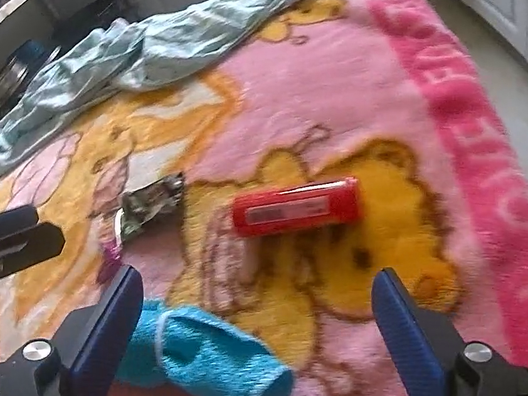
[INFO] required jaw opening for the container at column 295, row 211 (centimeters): 2.9
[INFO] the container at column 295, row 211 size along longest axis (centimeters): 9.0
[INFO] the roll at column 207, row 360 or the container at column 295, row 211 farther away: container
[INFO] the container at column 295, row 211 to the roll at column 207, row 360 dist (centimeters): 11.2
